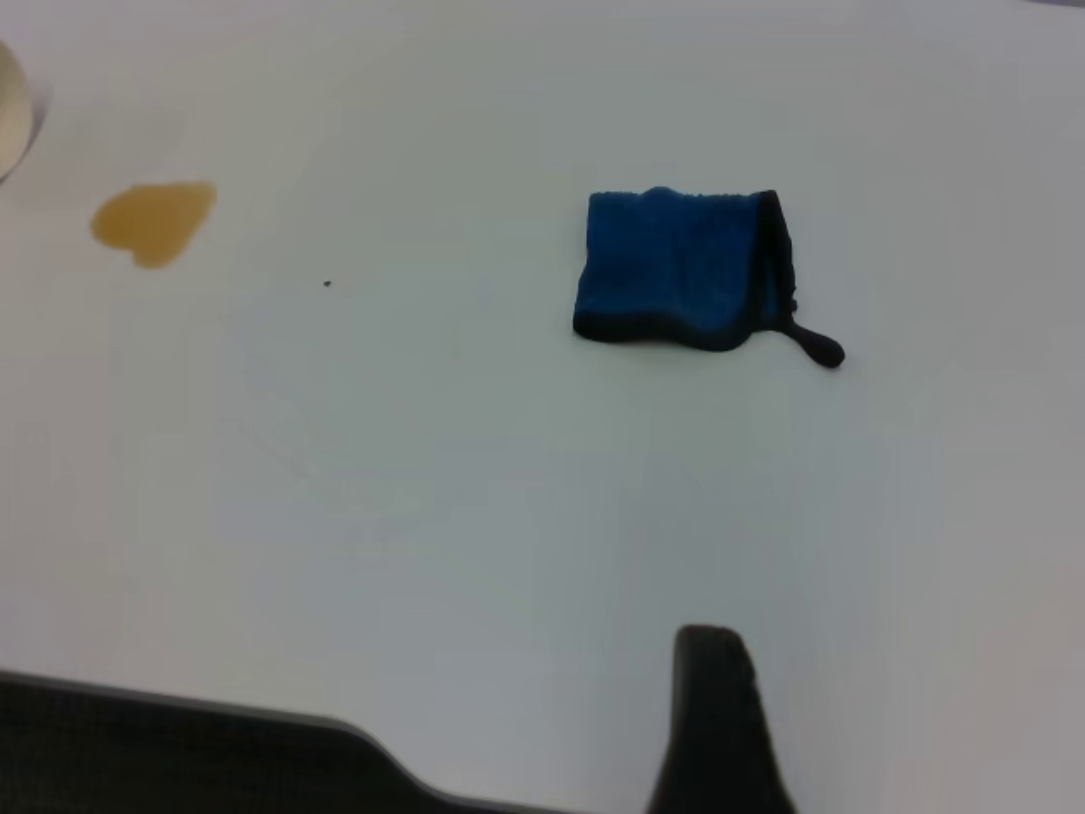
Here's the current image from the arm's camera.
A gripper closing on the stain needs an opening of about 6 centimetres.
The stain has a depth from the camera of 62 centimetres.
